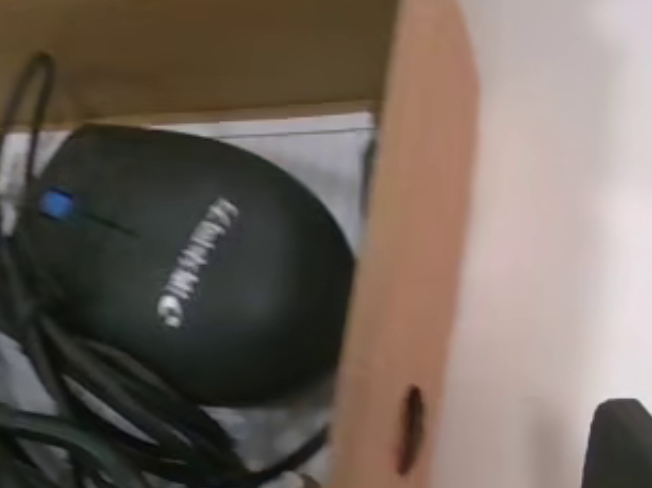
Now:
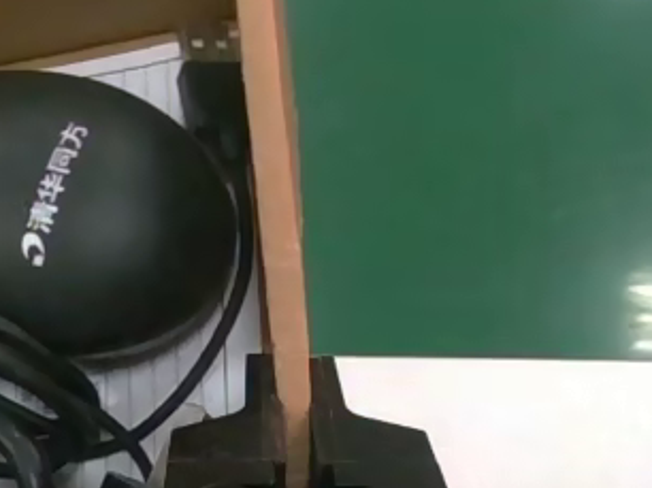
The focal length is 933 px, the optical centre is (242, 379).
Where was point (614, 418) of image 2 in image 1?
out of view
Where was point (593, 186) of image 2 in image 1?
out of view
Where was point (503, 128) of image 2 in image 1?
out of view
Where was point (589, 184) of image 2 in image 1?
out of view
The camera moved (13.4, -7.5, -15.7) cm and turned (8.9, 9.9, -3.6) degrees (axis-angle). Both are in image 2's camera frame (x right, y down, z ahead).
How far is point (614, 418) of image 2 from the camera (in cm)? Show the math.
In image 1: out of view, so can't triangulate
Depth by eye ≈ 32.1 cm
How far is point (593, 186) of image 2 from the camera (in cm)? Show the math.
In image 1: out of view, so can't triangulate
Depth by eye ≈ 34.8 cm
